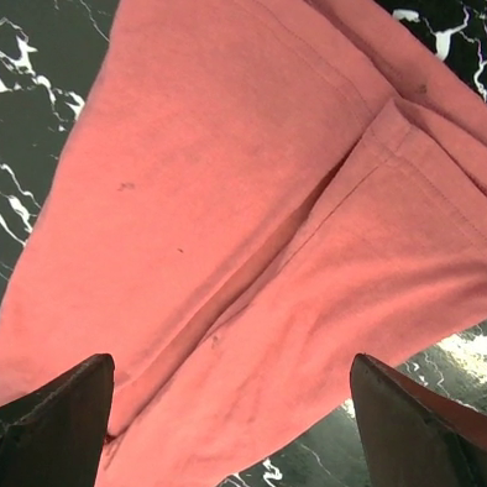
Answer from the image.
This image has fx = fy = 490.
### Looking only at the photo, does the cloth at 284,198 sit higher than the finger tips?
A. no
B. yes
B

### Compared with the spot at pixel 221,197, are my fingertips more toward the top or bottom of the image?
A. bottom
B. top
A

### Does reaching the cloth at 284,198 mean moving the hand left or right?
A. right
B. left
A

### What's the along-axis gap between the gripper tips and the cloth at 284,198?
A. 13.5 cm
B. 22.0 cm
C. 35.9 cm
A

